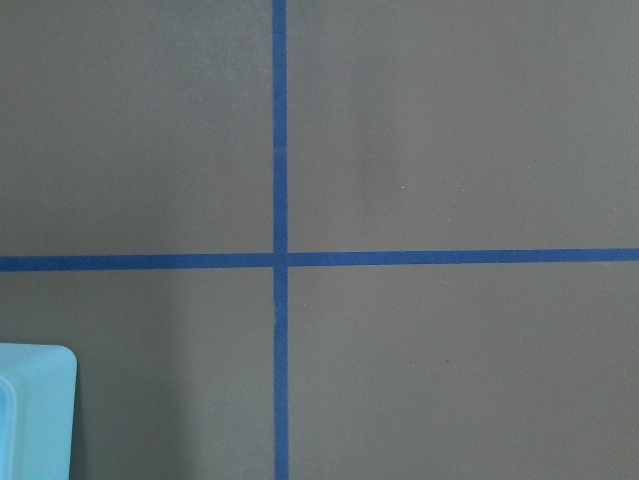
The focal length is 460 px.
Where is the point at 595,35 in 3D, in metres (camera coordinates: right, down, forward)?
(0.228, -0.168, 0.379)

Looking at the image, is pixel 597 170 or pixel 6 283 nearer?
pixel 6 283

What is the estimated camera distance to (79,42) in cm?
32.1

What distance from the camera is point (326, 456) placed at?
0.34 m

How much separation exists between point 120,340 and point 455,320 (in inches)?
9.67

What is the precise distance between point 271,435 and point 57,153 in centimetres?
24.8

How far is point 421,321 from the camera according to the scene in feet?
1.15

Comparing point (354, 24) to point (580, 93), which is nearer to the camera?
point (354, 24)

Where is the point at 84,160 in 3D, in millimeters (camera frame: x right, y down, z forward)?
(-163, -54, 319)

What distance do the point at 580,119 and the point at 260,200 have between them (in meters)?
0.27

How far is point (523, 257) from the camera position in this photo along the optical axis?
1.196 feet

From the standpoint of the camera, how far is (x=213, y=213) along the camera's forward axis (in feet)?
1.08

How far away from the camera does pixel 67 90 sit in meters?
0.32

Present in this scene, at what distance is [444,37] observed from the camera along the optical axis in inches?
14.17

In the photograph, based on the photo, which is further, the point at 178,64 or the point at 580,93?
the point at 580,93

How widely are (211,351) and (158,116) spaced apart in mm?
171

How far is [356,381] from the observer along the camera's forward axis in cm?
34.2

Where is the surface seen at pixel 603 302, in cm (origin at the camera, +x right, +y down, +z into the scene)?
(23.1, 5.2, 37.3)

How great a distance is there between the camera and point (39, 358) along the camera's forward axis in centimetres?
26.1

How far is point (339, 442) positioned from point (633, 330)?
0.26 meters

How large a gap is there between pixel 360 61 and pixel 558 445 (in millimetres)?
338

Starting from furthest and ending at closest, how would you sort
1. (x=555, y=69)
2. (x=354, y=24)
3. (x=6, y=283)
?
(x=555, y=69)
(x=354, y=24)
(x=6, y=283)

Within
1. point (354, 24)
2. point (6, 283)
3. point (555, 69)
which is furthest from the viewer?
point (555, 69)
